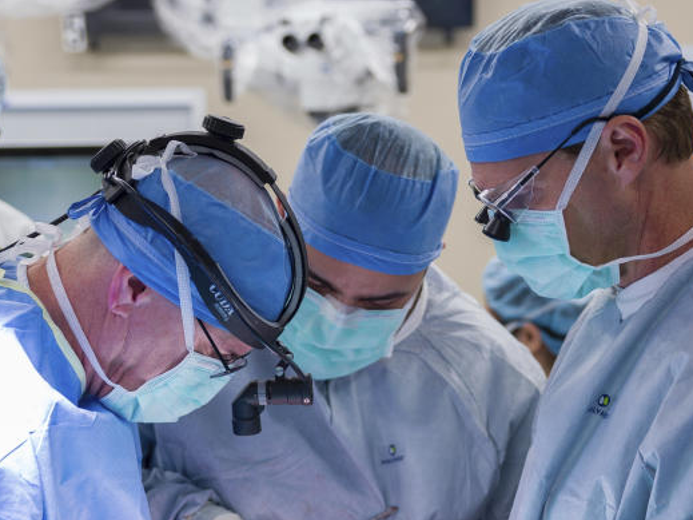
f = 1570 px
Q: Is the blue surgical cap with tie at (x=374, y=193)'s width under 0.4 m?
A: yes
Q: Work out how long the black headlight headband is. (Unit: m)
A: 0.23 m
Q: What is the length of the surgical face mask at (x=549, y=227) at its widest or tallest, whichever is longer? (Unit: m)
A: 0.26 m
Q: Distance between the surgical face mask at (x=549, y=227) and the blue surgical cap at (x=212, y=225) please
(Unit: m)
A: 0.31 m
